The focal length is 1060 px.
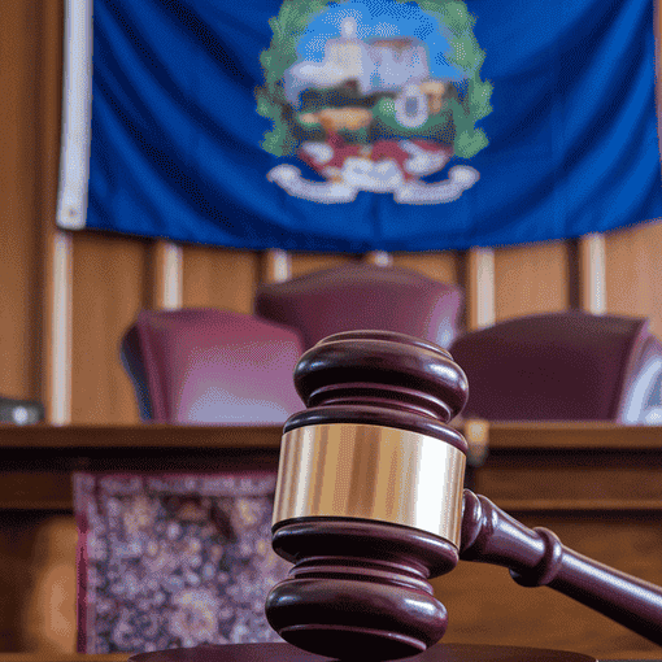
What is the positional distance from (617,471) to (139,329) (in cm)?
140

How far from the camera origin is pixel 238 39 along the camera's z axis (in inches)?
155

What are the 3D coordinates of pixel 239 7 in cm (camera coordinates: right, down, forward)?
(-33, -117, 393)

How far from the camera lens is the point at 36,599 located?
1630 millimetres

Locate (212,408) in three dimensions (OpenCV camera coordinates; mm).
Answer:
(-279, 182, 2500)

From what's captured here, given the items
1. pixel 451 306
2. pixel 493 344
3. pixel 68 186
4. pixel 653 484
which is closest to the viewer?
pixel 653 484

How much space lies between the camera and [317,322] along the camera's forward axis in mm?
2936

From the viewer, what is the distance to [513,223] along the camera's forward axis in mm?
3849

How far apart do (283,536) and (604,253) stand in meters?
3.73

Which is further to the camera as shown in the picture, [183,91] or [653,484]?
[183,91]

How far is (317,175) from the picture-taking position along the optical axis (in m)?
3.90

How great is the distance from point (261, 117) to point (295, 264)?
21.4 inches

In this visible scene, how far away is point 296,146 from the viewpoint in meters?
3.90

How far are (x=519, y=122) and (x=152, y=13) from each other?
1.38 meters

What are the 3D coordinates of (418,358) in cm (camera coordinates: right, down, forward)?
(3, 1, 35)

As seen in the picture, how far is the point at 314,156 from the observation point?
390 centimetres

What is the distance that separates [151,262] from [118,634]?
8.23 feet

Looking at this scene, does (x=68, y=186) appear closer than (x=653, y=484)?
No

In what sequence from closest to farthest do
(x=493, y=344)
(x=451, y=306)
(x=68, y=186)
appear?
(x=493, y=344), (x=451, y=306), (x=68, y=186)

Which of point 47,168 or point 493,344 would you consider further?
point 47,168

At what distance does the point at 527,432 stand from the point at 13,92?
304 centimetres

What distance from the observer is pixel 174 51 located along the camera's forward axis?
388 cm

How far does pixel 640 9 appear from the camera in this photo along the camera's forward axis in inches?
154
